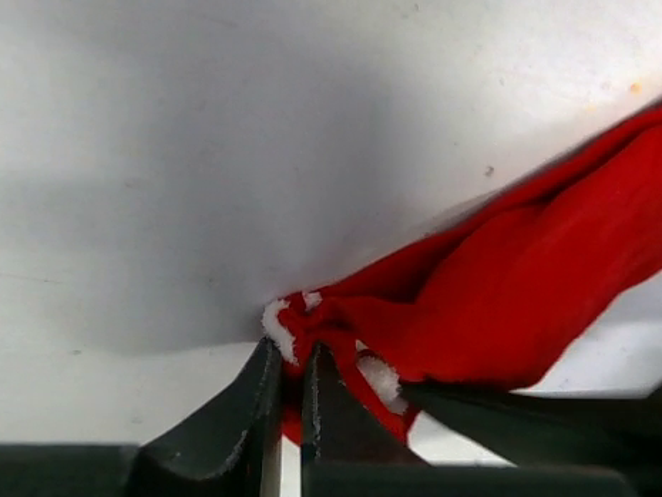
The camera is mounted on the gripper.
If I'm looking through this camera, how far away is point (148,20), in m? Format: JSON
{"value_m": 0.089}
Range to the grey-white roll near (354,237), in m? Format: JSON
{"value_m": null}
Report the depth value at point (654,323). Measure in m. Format: JSON
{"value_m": 0.266}
